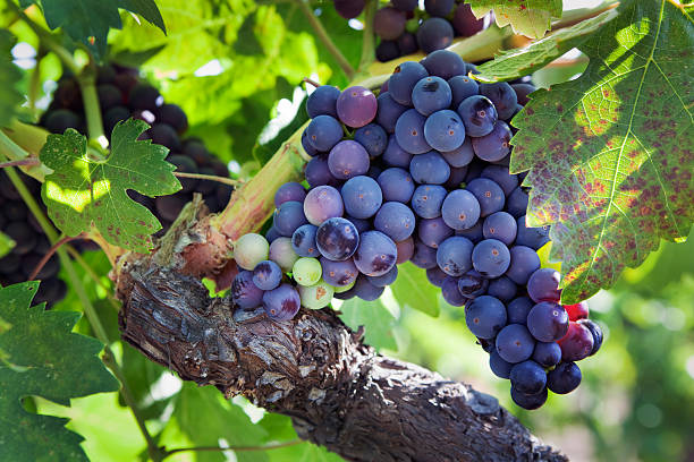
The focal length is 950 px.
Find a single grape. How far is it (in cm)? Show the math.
Position in the image: (412, 133)
Edges: (407, 110), (416, 153)
Apparent size = sqrt((416 - 407)^2 + (153 - 110)^2) = 44 px
True size ≈ 1.6 cm
Distance from the camera = focal length * true size / apparent size = 950 * 1.6 / 44 = 34.5 cm
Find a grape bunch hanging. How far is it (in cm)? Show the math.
Position in the image: (422, 220)
Edges: (303, 135), (595, 349)
Apparent size = sqrt((595 - 303)^2 + (349 - 135)^2) = 362 px
True size ≈ 13.3 cm
Distance from the camera = focal length * true size / apparent size = 950 * 13.3 / 362 = 34.9 cm
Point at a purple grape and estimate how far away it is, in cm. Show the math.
Position in the image: (337, 239)
Edges: (326, 220), (348, 257)
Apparent size = sqrt((348 - 326)^2 + (257 - 220)^2) = 43 px
True size ≈ 1.6 cm
Distance from the camera = focal length * true size / apparent size = 950 * 1.6 / 43 = 35.3 cm
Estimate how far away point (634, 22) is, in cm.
34.5
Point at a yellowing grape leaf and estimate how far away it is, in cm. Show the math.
Position in the image: (107, 185)
Edges: (47, 176), (177, 190)
Apparent size = sqrt((177 - 47)^2 + (190 - 176)^2) = 131 px
True size ≈ 5.0 cm
Distance from the camera = focal length * true size / apparent size = 950 * 5.0 / 131 = 36.3 cm
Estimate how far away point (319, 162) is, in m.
0.361
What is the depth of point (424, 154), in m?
0.349
